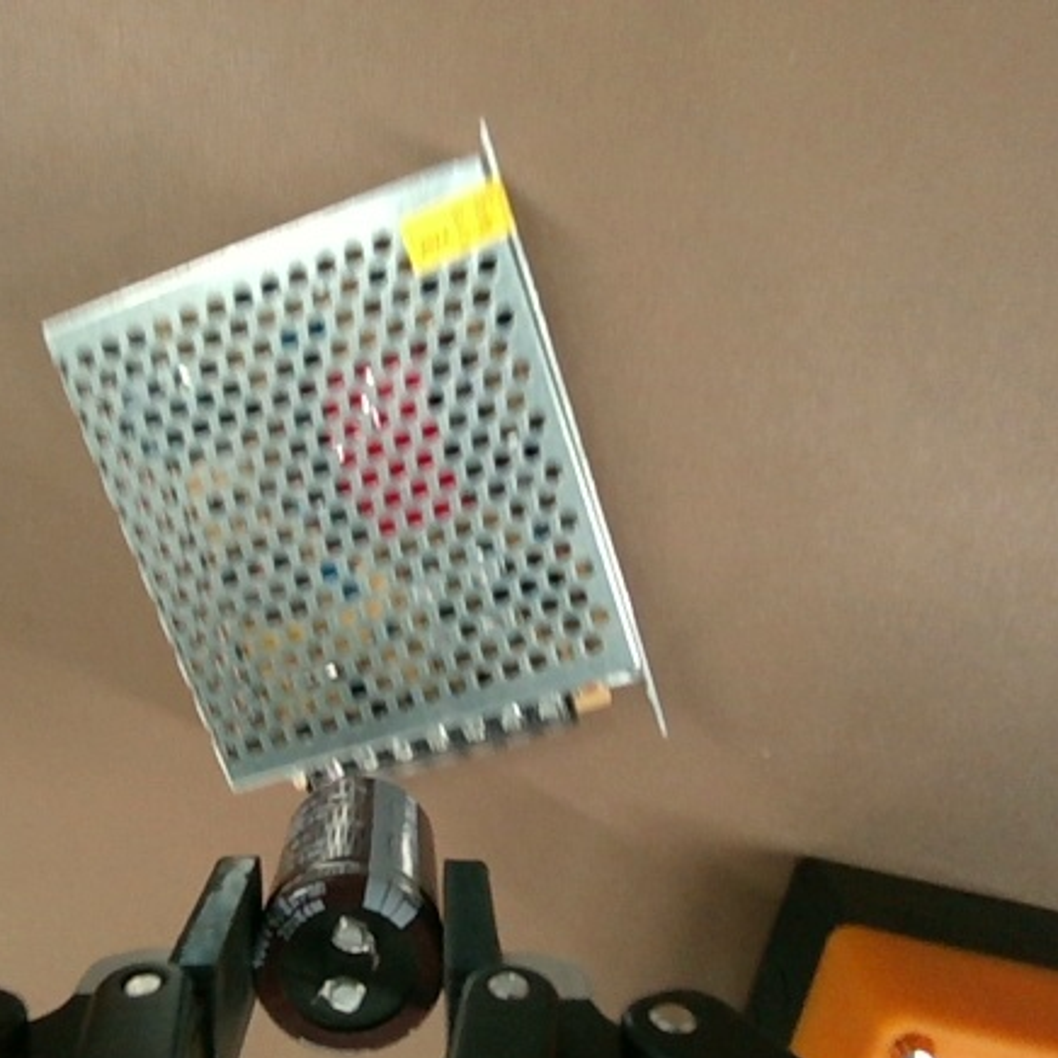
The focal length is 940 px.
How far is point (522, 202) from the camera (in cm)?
21.1
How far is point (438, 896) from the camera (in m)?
0.15
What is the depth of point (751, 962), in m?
0.25
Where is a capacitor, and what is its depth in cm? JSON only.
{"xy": [345, 906], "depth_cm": 14.3}
